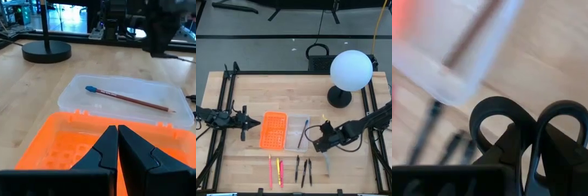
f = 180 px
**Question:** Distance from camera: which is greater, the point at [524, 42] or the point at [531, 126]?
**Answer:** the point at [524, 42]

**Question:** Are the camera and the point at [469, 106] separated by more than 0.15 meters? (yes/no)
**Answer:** yes

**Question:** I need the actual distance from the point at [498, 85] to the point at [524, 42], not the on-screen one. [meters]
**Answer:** approximately 0.049 meters

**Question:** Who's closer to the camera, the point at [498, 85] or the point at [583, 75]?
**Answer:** the point at [583, 75]

